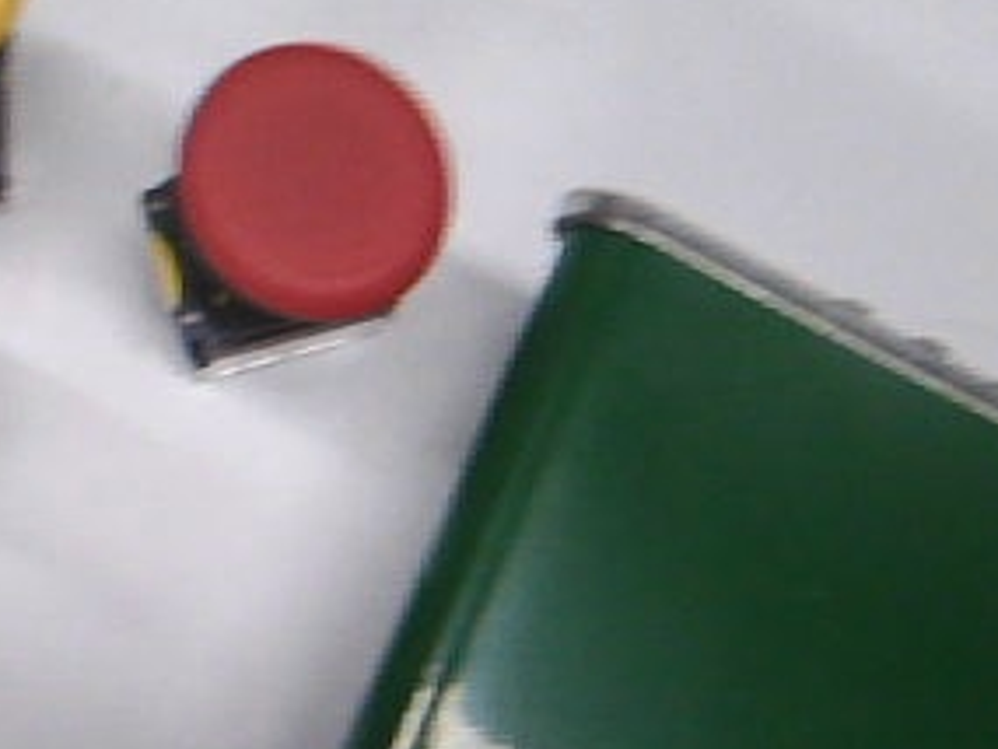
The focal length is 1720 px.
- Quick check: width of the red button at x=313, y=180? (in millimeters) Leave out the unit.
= 37
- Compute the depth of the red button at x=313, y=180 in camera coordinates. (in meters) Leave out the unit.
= 0.237
